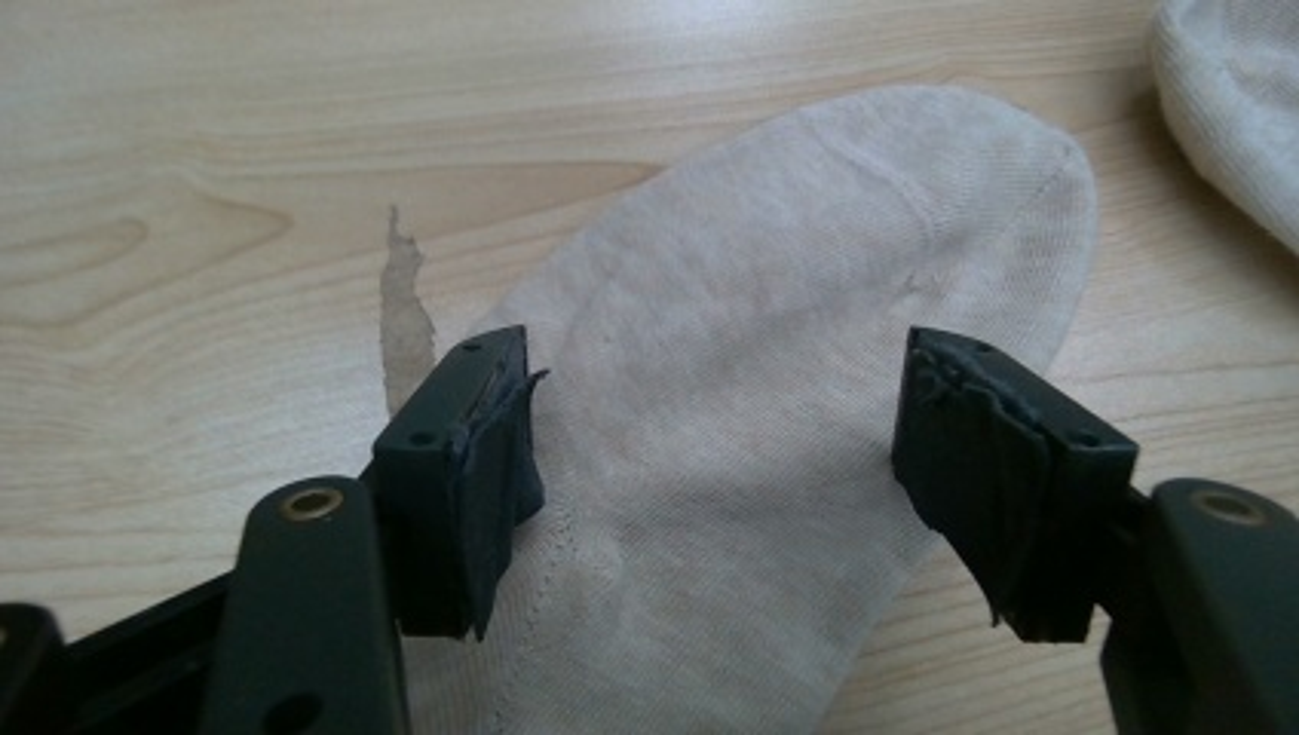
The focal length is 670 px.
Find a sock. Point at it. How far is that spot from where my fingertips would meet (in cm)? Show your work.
Where the fingertips would meet: at (708, 379), depth ~ 11.2 cm
Sock: at (718, 549), depth ~ 11.3 cm
Forward = object depth - fingertip depth = 11.3 - 11.2 = 0.1 cm
Right of the fingertips ~ 0.2 cm
Down from the fingertips ~ 2.9 cm
Total distance = sqrt(forward**2 + right**2 + down**2) = sqrt(0.1**2 + 0.2**2 + 2.9**2) = 2.9 cm
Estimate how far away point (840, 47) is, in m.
0.151
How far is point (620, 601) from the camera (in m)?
0.109
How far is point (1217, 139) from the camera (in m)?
0.134
